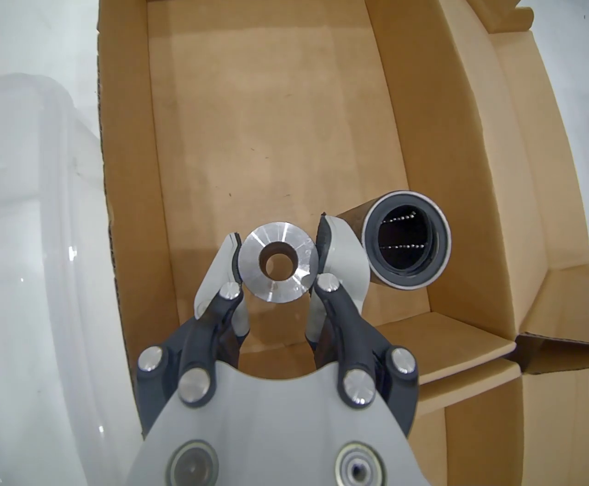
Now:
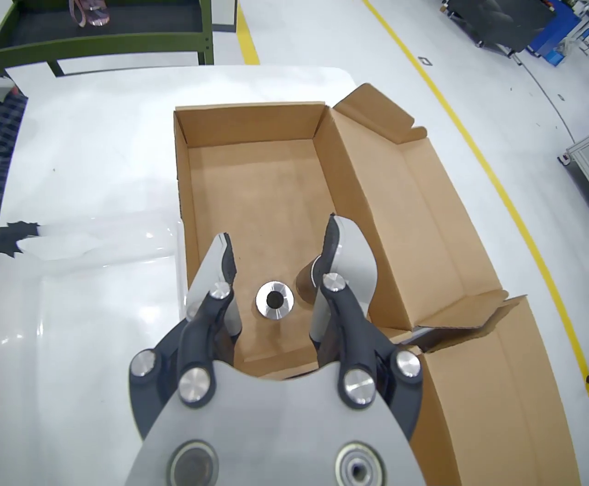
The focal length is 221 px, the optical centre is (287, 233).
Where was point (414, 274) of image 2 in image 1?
[527, 244]
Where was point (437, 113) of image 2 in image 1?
hidden
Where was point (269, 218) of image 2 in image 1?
[283, 128]
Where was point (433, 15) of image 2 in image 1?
out of view
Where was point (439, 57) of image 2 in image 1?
out of view
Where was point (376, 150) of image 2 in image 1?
[473, 25]
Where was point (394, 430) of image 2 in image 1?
on the gripper
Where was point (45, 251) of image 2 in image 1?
out of view
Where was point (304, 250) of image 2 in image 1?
[338, 186]
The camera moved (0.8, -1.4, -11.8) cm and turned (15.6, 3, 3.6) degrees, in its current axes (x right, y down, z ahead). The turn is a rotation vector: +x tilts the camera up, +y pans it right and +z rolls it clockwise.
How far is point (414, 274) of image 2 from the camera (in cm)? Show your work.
In image 1: (527, 244)
Lens distortion: too large to triangulate
Estimated depth ≈ 26.1 cm
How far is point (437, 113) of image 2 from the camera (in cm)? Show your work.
In image 1: hidden, so can't triangulate
Estimated depth ≈ 157.4 cm
